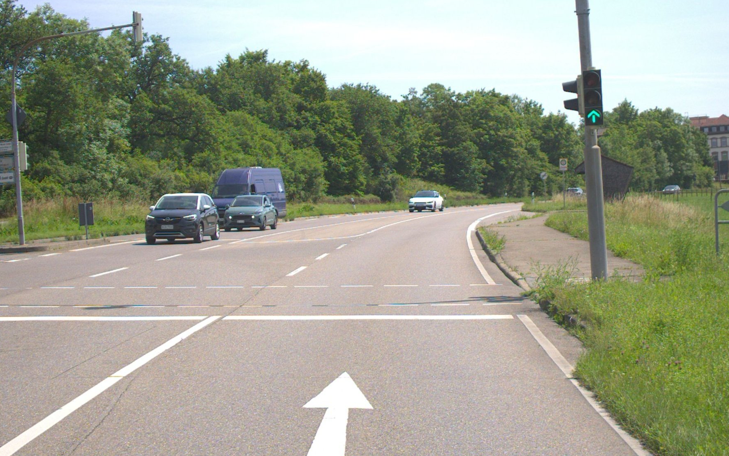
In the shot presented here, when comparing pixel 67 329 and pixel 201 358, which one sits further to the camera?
pixel 67 329

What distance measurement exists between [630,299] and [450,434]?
6199mm

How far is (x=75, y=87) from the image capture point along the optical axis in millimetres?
74940

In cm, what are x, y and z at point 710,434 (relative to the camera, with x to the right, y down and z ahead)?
(196, 116, 799)

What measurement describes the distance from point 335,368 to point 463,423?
2854mm

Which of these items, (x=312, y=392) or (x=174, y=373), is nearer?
(x=312, y=392)

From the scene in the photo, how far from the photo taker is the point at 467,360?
12757 mm

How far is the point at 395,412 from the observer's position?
9755mm

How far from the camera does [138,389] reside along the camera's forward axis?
1084 cm

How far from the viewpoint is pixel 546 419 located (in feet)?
31.5

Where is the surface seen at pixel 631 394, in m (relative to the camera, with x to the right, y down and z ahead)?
(1.84, 1.14, 9.73)

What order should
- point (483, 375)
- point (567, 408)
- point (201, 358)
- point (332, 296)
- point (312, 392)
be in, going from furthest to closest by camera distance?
1. point (332, 296)
2. point (201, 358)
3. point (483, 375)
4. point (312, 392)
5. point (567, 408)

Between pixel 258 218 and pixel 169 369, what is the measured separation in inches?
1800

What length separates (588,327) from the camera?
1458 cm

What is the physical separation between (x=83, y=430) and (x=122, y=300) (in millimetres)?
10843

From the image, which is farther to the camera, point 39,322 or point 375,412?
point 39,322

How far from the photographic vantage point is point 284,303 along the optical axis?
1907 cm

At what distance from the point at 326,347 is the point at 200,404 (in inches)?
150

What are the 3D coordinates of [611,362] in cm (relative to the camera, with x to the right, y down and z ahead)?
(197, 107, 1124)

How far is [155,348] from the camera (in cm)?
1374

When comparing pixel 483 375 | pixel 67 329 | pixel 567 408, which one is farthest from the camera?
pixel 67 329

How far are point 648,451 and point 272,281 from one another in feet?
52.0

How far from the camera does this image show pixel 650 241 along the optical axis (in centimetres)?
2865
